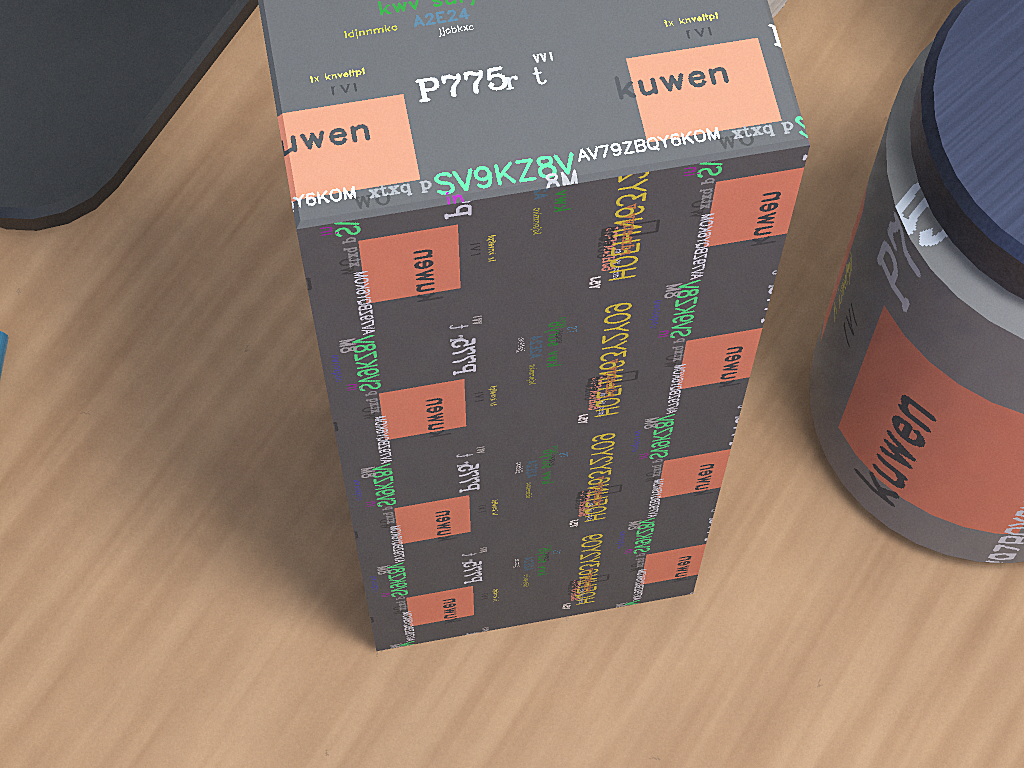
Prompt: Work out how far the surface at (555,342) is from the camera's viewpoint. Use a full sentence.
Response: The z-distance from the camera to the surface at (555,342) is 0.338 m.

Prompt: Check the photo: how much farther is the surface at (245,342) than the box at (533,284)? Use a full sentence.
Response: Measured from the camera, the surface at (245,342) sits behind the box at (533,284) by 0.187 m.

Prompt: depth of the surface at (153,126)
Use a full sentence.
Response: The camera sees the surface at (153,126) at a depth of 0.522 m.

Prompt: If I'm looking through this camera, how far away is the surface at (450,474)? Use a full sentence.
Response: The distance from the camera to the surface at (450,474) comes out to 0.382 m.

